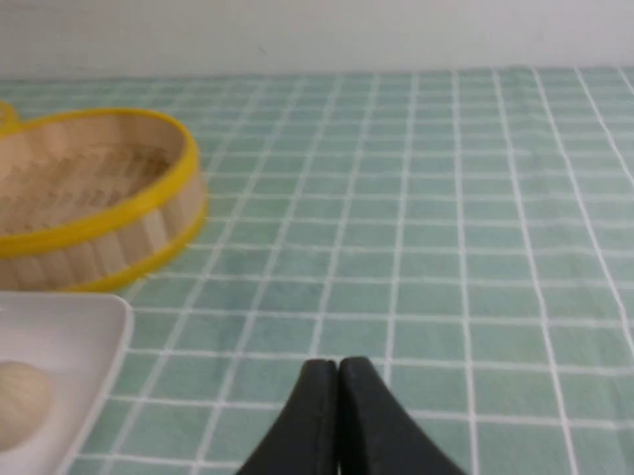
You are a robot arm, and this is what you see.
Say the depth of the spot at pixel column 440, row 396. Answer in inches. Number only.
13.7
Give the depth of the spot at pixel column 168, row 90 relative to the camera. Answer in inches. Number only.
32.6
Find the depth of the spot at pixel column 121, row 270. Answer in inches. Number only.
18.1
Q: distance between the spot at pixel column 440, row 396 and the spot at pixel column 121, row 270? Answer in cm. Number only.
25.7
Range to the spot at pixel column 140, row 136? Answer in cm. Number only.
59.8
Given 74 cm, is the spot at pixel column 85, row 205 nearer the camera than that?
yes
